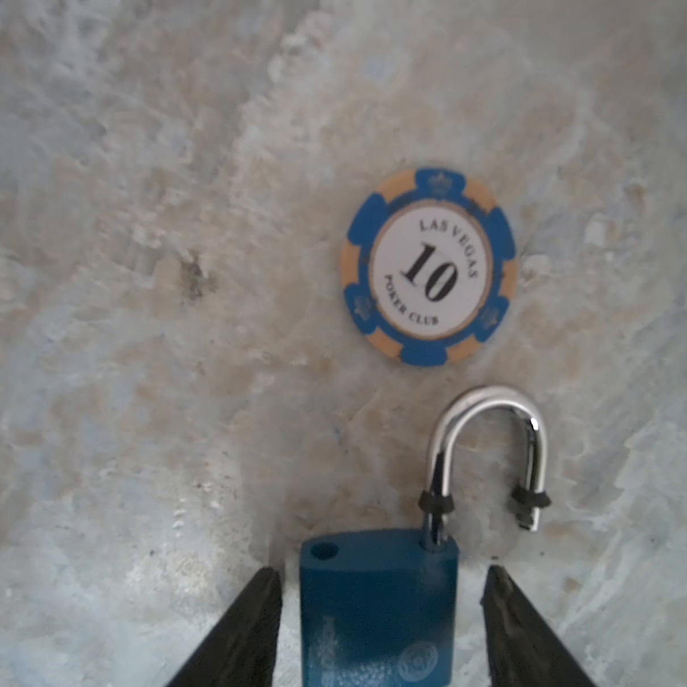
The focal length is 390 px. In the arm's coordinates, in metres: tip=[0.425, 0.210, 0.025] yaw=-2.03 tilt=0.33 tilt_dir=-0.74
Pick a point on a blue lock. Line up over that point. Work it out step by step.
Blue lock: at (378, 607)
Going straight down, the gripper lands at: (367, 591)
Gap right in the image ≈ 0.002 m
Gap up in the image ≈ 0.002 m
Image right, in the arm's axes = (cos(yaw), sin(yaw)) = (cos(-2.03), sin(-2.03)) = (-0.443, -0.896)
Image up, in the arm's axes = (-sin(yaw), cos(yaw)) = (0.896, -0.443)
Move = gap right × image right + gap up × image up = 0.002 × (-0.443, -0.896) + 0.002 × (0.896, -0.443) = (0.001, -0.003) m
Goal = tip + move = (0.425, 0.210) + (0.001, -0.003) = (0.426, 0.207) m
Length of the move = √(0.001² + (-0.003)²) = 0.003 m
Lined up already (within 0.02 m)? 0.003 < 0.02, so yes
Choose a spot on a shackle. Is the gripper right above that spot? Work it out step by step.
Shackle: at (488, 404)
Going straight down, the gripper lands at: (367, 591)
Gap right in the image ≈ 0.030 m
Gap up in the image ≈ 0.043 m
Image right, in the arm's axes = (cos(yaw), sin(yaw)) = (cos(-2.03), sin(-2.03)) = (-0.443, -0.896)
Image up, in the arm's axes = (-sin(yaw), cos(yaw)) = (0.896, -0.443)
Move = gap right × image right + gap up × image up = 0.030 × (-0.443, -0.896) + 0.043 × (0.896, -0.443) = (0.025, -0.046) m
Goal = tip + move = (0.425, 0.210) + (0.025, -0.046) = (0.450, 0.164) m
Length of the move = √(0.025² + (-0.046)²) = 0.052 m
Lined up (within 0.02 m)? 0.052 ≥ 0.02, so no
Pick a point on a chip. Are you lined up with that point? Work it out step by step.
Chip: at (430, 268)
Going straight down, the gripper lands at: (367, 591)
Gap right in the image ≈ 0.015 m
Gap up in the image ≈ 0.072 m
Image right, in the arm's axes = (cos(yaw), sin(yaw)) = (cos(-2.03), sin(-2.03)) = (-0.443, -0.896)
Image up, in the arm's axes = (-sin(yaw), cos(yaw)) = (0.896, -0.443)
Move = gap right × image right + gap up × image up = 0.015 × (-0.443, -0.896) + 0.072 × (0.896, -0.443) = (0.058, -0.045) m
Goal = tip + move = (0.425, 0.210) + (0.058, -0.045) = (0.483, 0.165) m
Length of the move = √(0.058² + (-0.045)²) = 0.073 m
Lined up (within 0.02 m)? 0.073 ≥ 0.02, so no
